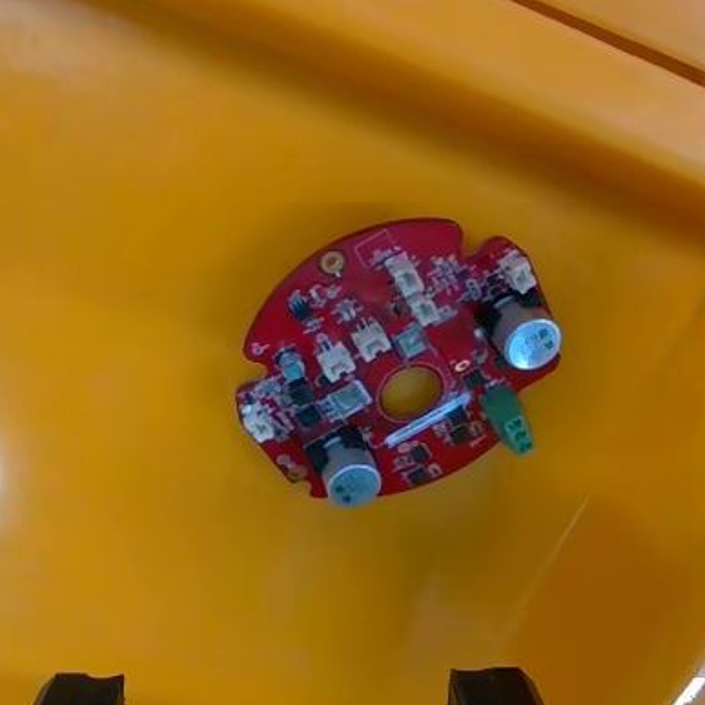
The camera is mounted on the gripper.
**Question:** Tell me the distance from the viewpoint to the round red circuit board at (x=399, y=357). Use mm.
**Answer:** 202 millimetres

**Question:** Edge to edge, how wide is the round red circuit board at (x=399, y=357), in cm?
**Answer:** 9 centimetres

